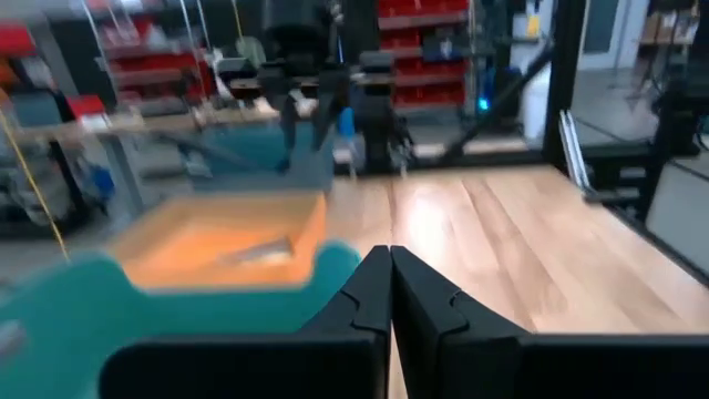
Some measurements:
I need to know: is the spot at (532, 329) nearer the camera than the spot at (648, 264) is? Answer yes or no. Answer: yes
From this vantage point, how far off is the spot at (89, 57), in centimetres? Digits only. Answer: 420.5
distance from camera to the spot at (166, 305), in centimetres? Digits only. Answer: 34.0
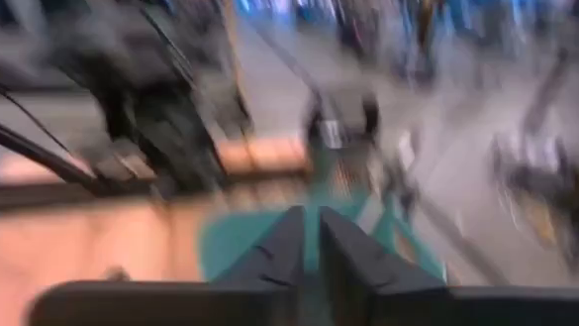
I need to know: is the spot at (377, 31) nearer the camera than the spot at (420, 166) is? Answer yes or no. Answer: no
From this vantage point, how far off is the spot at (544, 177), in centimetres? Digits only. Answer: 228.2
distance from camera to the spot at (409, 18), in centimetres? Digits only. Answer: 391.2
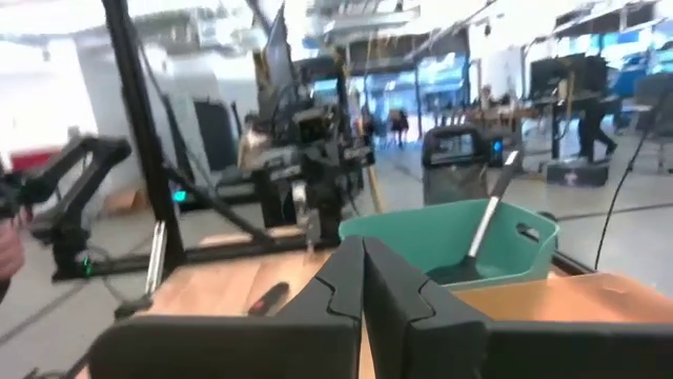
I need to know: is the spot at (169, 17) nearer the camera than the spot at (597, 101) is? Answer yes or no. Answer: no
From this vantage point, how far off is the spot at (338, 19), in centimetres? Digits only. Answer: 477.6
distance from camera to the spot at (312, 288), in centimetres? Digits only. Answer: 6.9
